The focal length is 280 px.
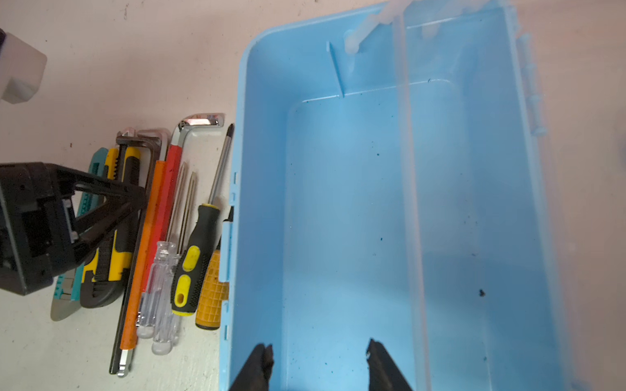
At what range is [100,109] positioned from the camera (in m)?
0.316

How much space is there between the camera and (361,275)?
19.9 cm

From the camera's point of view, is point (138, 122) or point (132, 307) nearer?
point (132, 307)

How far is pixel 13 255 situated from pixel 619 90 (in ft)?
1.245

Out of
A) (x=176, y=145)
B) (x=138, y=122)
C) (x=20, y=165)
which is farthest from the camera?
(x=138, y=122)

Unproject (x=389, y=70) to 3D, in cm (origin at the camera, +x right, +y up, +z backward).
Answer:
(5.8, 8.8, -20.9)

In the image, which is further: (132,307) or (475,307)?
(132,307)

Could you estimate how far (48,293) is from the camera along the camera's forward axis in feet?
0.920

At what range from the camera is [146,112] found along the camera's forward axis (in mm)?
296

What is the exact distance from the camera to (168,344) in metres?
0.220

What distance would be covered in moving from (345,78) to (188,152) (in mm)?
163

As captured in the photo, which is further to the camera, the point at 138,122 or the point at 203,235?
the point at 138,122

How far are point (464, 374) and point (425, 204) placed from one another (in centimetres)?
10.5

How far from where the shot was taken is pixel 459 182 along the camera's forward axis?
195 millimetres

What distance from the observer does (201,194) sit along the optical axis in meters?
0.255

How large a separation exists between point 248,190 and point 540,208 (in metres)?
0.148

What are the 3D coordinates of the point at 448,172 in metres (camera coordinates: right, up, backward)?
(0.097, 0.015, -0.198)

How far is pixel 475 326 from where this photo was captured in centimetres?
17.5

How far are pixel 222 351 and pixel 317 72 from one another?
18.8 centimetres

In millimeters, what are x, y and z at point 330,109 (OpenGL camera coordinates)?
(14, 68, -234)

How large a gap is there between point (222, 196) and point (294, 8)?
185mm

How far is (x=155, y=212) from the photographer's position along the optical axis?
25.7cm

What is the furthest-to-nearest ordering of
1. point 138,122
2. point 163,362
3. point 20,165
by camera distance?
point 138,122 > point 163,362 > point 20,165
